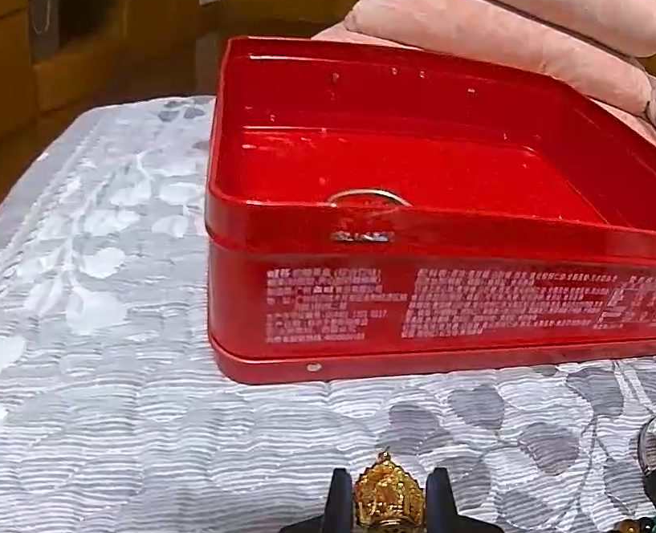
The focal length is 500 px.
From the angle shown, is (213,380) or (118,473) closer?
(118,473)

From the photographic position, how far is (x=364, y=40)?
0.872 m

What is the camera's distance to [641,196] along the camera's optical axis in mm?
265

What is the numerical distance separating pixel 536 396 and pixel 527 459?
30mm

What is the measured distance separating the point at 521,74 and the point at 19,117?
170.8 cm

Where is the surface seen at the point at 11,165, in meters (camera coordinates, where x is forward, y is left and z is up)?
(1.269, 0.968, 0.350)

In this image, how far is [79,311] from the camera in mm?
181

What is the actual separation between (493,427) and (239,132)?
10.05 inches

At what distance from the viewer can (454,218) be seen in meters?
0.132

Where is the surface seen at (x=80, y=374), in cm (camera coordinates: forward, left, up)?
(15.6, 8.8, -3.4)

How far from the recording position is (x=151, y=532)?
115 mm

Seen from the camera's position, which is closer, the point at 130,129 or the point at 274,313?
the point at 274,313

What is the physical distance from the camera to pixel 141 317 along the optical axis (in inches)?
7.14

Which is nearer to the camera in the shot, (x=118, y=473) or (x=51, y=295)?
(x=118, y=473)

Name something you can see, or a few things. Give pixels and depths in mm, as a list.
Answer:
- white-grey leaf-patterned bedspread (67, 418): 141 mm
- red tin (469, 307): 155 mm
- gold pendant (386, 506): 118 mm

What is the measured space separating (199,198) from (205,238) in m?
0.040

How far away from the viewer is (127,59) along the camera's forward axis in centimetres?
193.4

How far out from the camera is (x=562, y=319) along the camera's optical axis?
16.6 cm
